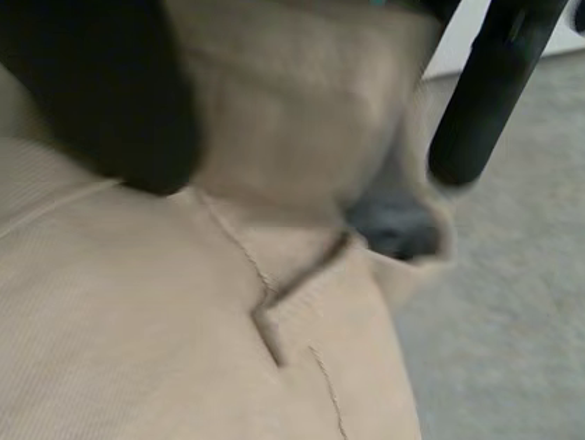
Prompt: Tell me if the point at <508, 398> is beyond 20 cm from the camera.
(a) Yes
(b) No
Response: a

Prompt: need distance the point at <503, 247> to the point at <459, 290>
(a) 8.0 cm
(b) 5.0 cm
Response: a

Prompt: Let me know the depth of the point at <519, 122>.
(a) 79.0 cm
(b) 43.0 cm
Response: a

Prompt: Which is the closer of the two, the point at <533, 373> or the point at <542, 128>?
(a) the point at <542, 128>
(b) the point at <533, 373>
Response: b

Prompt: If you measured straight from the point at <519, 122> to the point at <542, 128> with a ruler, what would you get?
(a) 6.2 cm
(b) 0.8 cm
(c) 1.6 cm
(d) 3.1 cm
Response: d

